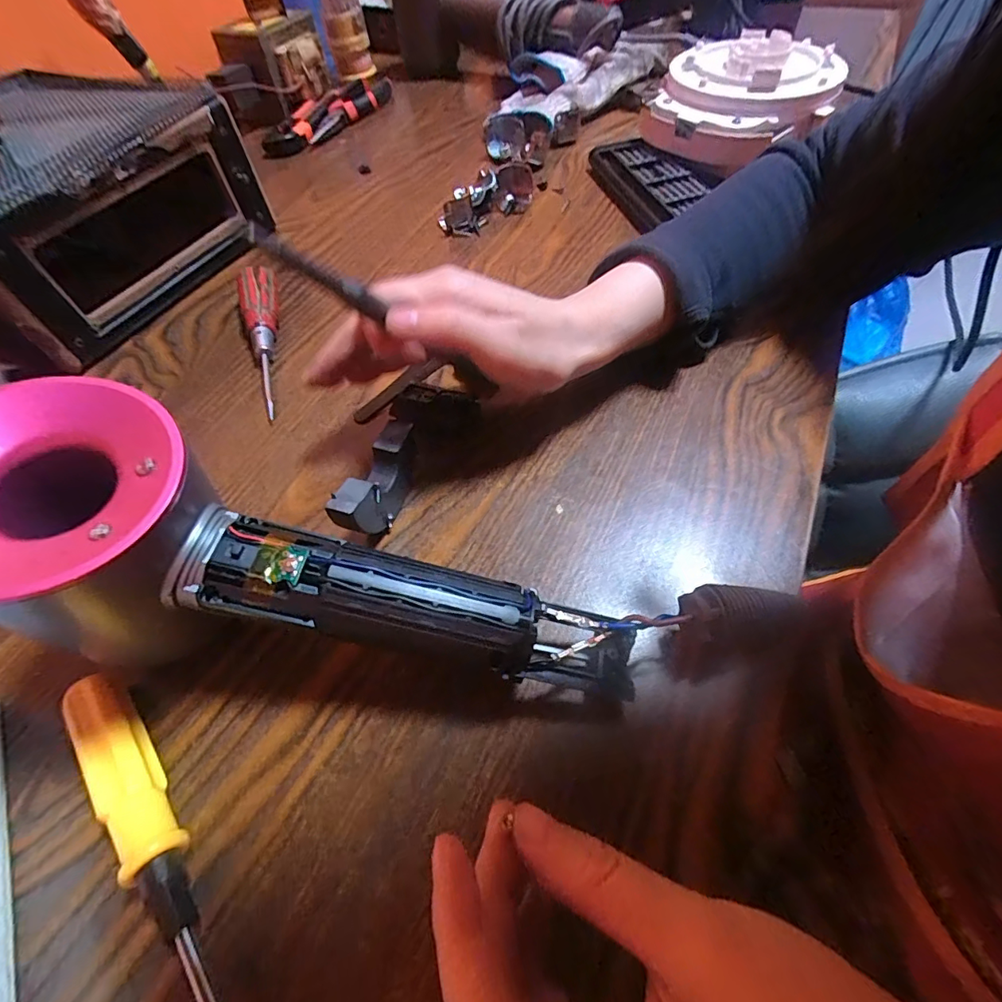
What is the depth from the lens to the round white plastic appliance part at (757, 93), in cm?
41.2
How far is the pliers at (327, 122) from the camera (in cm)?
55.2
